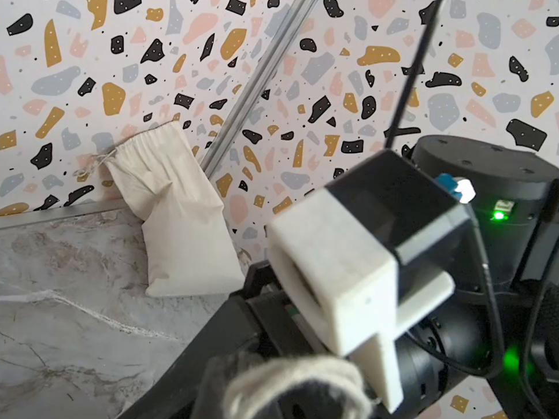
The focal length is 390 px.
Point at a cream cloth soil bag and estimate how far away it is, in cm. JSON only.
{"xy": [169, 192], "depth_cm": 66.9}
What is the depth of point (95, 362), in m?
0.453
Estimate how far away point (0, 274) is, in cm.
47.1
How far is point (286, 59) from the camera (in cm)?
83.2
